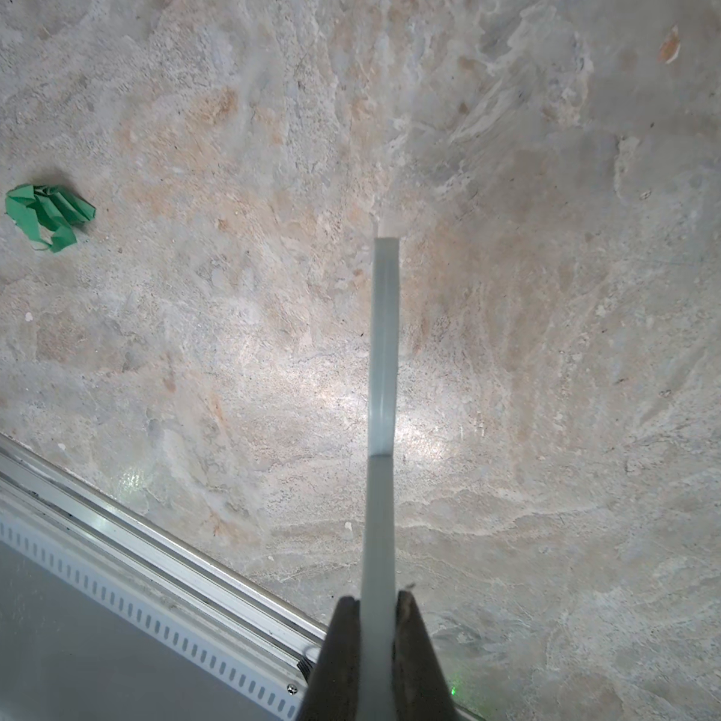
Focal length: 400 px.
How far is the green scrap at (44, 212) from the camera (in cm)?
26.2
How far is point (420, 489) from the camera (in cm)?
27.7
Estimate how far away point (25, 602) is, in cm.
46.3
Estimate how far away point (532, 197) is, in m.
0.205
